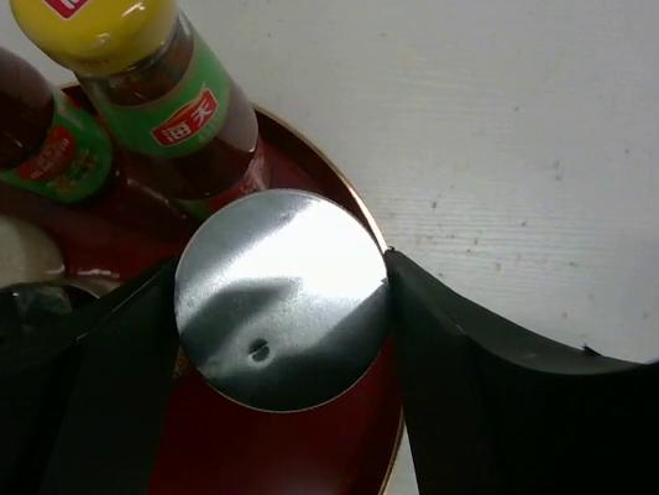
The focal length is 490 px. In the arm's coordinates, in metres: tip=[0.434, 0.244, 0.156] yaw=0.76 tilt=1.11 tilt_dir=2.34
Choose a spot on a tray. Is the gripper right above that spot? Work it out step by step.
Tray: at (335, 448)
Where the gripper would land: (283, 265)
Gap right in the image ≈ 0.019 m
Gap up in the image ≈ -0.083 m
Image right, in the arm's axes = (cos(yaw), sin(yaw)) = (cos(0.76), sin(0.76)) = (0.725, 0.689)
Image up, in the arm's axes = (-sin(yaw), cos(yaw)) = (-0.689, 0.725)
Move = gap right × image right + gap up × image up = 0.019 × (0.725, 0.689) + (-0.083) × (-0.689, 0.725) = (0.071, -0.047) m
Target = tip + move = (0.434, 0.244) + (0.071, -0.047) = (0.505, 0.197) m
Distance to move = √(0.071² + (-0.047)²) = 0.085 m
Lined up (within 0.02 m)? 0.085 ≥ 0.02, so no
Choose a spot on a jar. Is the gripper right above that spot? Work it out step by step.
Jar: at (104, 15)
Where the gripper would land: (283, 265)
Gap right in the image ≈ -0.032 m
Gap up in the image ≈ 0.043 m
Image right, in the arm's axes = (cos(yaw), sin(yaw)) = (cos(0.76), sin(0.76)) = (0.725, 0.689)
Image up, in the arm's axes = (-sin(yaw), cos(yaw)) = (-0.689, 0.725)
Move = gap right × image right + gap up × image up = -0.032 × (0.725, 0.689) + 0.043 × (-0.689, 0.725) = (-0.053, 0.009) m
Target = tip + move = (0.434, 0.244) + (-0.053, 0.009) = (0.381, 0.253) m
Distance to move = √((-0.053)² + 0.009²) = 0.054 m
Lined up (within 0.02 m)? 0.054 ≥ 0.02, so no
